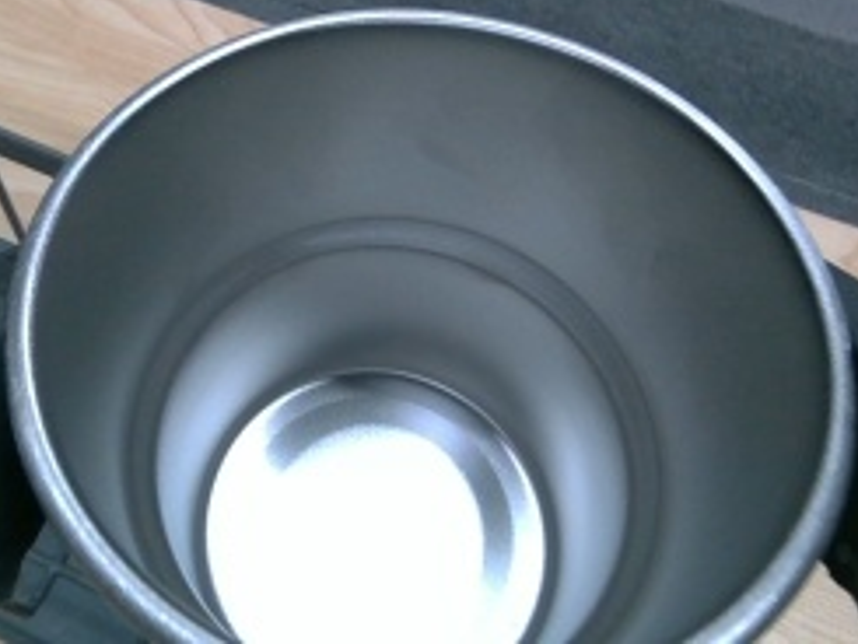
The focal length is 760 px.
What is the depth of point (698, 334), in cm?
8.2
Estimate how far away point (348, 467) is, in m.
0.112
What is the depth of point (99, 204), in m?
0.078
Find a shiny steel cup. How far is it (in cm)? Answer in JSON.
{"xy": [432, 390], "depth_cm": 11.6}
